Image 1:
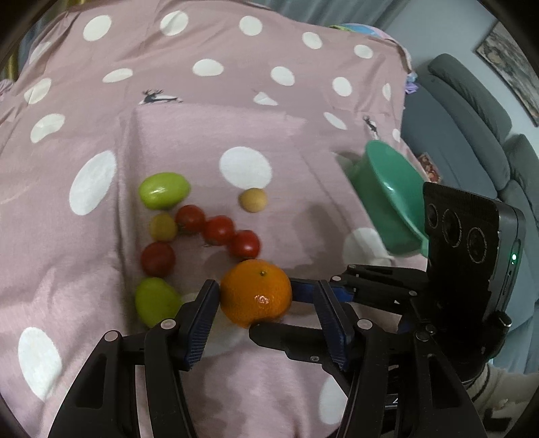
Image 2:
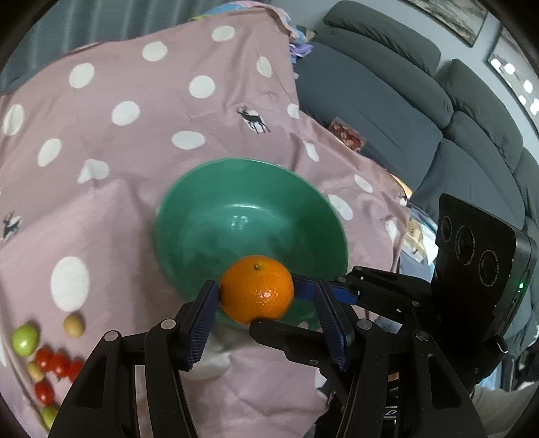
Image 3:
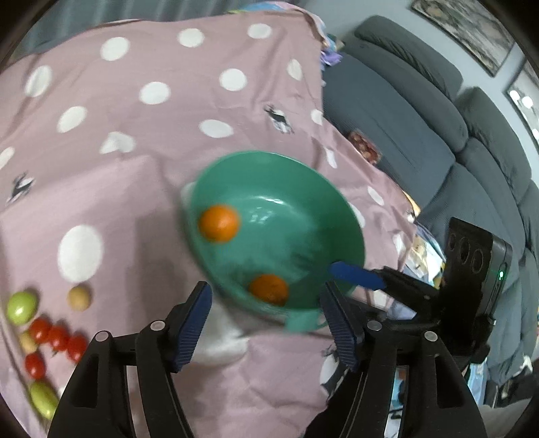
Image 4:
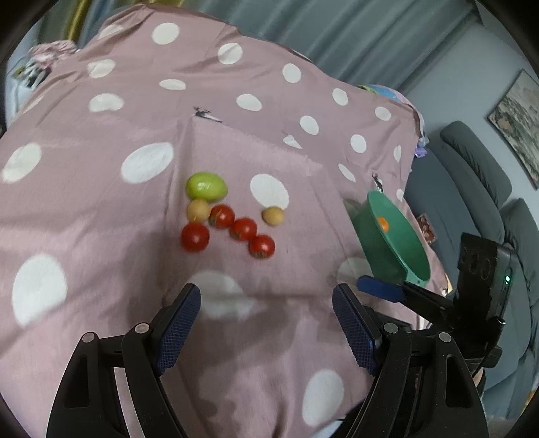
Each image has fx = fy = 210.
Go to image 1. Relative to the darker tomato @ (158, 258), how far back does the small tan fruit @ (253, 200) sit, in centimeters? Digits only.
6.8
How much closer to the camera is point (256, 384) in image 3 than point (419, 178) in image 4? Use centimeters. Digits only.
57.2
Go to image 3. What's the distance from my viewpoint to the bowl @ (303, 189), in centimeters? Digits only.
29.8
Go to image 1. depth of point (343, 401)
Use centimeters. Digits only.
15.0
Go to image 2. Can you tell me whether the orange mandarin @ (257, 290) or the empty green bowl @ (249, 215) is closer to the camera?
orange mandarin
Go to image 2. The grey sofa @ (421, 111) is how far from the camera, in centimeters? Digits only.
54.2
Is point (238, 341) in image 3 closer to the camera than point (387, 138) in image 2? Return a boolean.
true
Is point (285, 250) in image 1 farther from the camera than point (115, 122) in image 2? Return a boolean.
false
